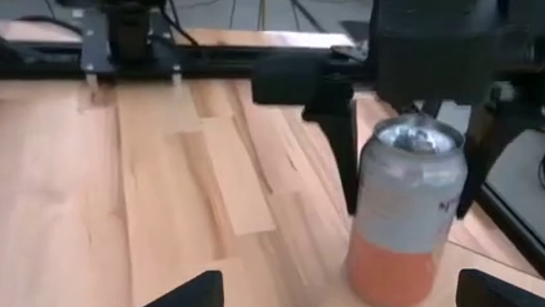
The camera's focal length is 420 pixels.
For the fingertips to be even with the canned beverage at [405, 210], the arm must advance 0.136 m.
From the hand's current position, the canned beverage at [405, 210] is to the right.
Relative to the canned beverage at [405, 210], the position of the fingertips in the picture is lower.
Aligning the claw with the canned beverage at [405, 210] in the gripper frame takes 0.048 m to the right and 0.029 m down.
